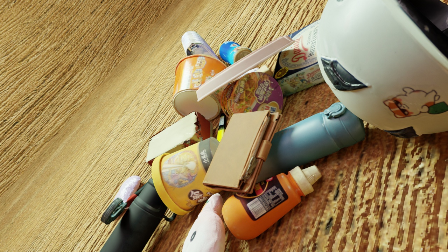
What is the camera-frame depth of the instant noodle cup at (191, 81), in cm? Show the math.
Edges: (206, 55), (207, 119)
True size across the line of sight ≈ 16.3 cm
Apparent size = √((207 - 206)² + (119 - 55)²) = 64 px
Focal length ≈ 320 px
Depth = focal length · true size / apparent size = 320 · 16.3 / 64 = 81.5 cm
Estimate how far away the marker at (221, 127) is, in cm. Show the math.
Edges: (224, 113), (219, 141)
True size across the line of sight ≈ 6.6 cm
Apparent size = √((224 - 219)² + (141 - 113)²) = 28 px
Depth = focal length · true size / apparent size = 320 · 6.6 / 28 = 75.4 cm
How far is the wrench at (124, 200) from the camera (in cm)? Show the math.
Edges: (139, 176), (101, 221)
True size across the line of sight ≈ 11.8 cm
Apparent size = √((139 - 101)² + (221 - 176)²) = 59 px
Depth = focal length · true size / apparent size = 320 · 11.8 / 59 = 64.0 cm
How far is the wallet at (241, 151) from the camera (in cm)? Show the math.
Edges: (260, 111), (225, 190)
True size across the line of sight ≈ 13.3 cm
Apparent size = √((260 - 225)² + (190 - 111)²) = 86 px
Depth = focal length · true size / apparent size = 320 · 13.3 / 86 = 49.5 cm
